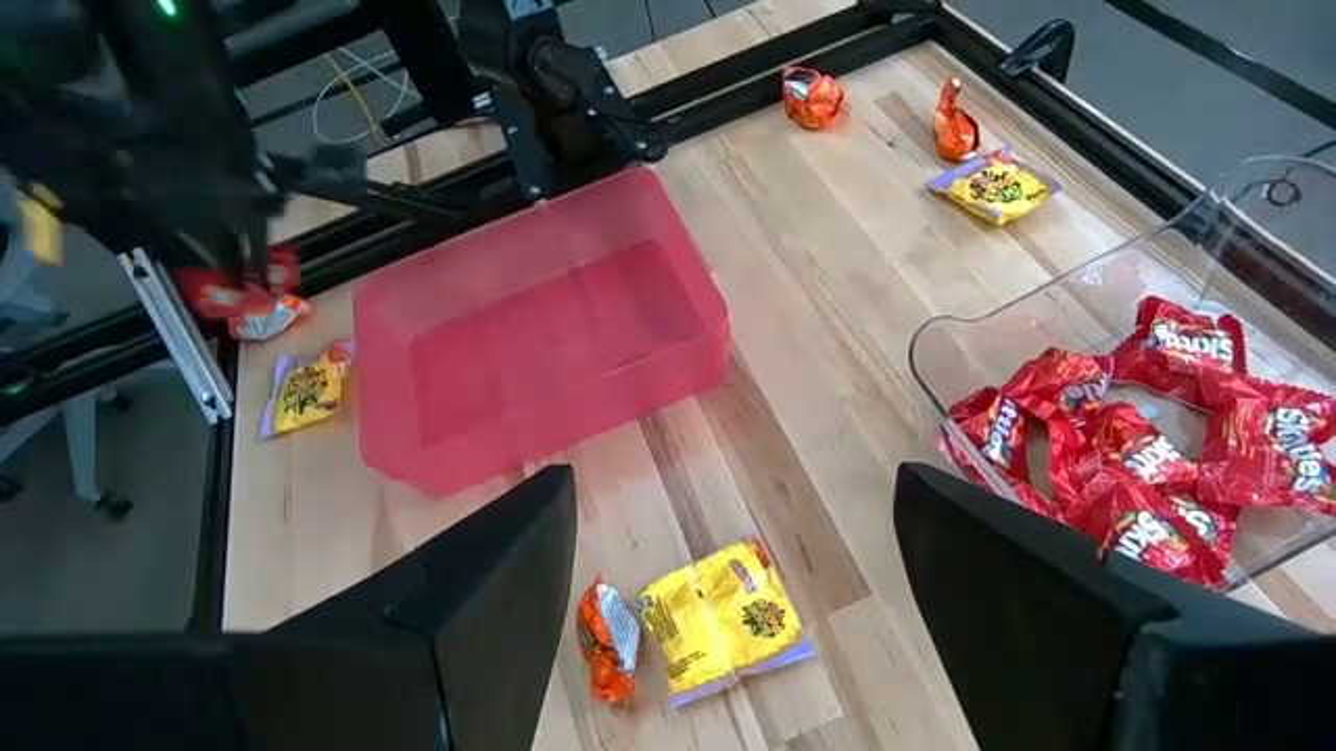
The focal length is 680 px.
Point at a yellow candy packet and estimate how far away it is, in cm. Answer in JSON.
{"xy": [717, 608], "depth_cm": 38.6}
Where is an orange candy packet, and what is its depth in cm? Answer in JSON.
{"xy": [952, 124], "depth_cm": 55.7}
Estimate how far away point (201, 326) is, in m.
0.606
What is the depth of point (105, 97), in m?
0.372
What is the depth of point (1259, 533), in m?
0.358
